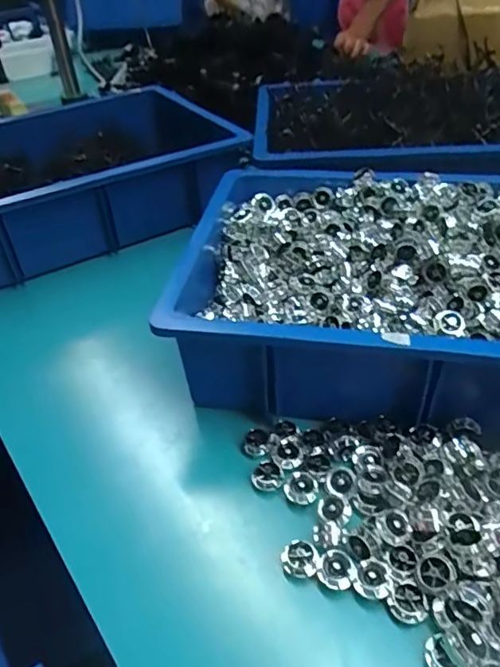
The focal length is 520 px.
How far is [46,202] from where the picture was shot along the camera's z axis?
2.178ft

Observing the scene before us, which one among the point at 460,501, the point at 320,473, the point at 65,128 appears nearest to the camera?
the point at 460,501

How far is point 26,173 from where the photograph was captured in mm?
833

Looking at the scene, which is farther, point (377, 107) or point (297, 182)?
point (377, 107)

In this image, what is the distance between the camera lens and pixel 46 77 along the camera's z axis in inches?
84.92

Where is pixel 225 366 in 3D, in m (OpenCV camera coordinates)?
(-0.021, 0.028, 0.445)

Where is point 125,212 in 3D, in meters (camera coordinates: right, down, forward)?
(-0.173, -0.169, 0.729)

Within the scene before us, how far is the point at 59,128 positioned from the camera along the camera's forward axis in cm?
101.1

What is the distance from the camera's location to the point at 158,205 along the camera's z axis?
746mm

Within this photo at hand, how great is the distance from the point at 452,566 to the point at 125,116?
0.980 meters

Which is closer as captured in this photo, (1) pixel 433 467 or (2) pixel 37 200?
(1) pixel 433 467

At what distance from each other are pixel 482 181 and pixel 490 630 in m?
0.477

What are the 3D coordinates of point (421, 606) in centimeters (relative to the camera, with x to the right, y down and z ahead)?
(11.1, 17.6, 33.8)

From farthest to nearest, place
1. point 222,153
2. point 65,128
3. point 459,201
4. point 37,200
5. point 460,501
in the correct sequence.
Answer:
1. point 65,128
2. point 222,153
3. point 37,200
4. point 459,201
5. point 460,501

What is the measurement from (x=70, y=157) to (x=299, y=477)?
745mm

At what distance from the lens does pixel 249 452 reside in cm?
44.4

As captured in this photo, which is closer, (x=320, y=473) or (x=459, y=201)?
(x=320, y=473)

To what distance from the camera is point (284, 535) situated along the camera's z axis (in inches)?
15.18

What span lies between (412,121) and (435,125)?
33 mm

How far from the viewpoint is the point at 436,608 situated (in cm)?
33.4

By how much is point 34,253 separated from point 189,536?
46.0 centimetres

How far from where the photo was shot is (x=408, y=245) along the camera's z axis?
532 millimetres

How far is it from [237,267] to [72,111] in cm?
66.7
